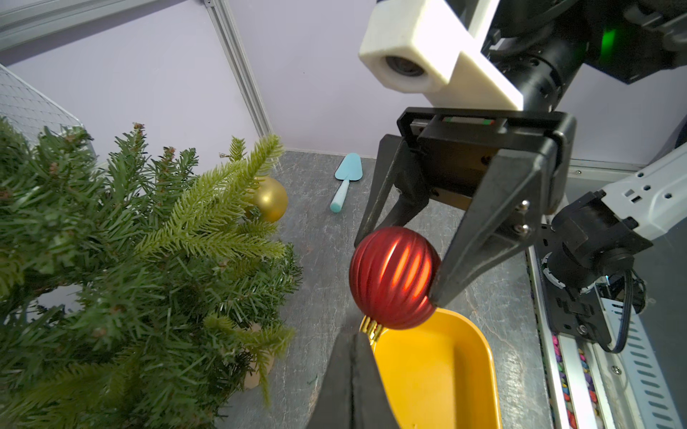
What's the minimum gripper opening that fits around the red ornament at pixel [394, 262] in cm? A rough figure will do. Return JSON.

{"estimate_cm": 4}

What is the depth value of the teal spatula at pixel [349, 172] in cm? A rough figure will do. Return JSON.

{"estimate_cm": 64}

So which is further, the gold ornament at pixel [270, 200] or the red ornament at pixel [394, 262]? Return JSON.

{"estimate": "gold ornament"}

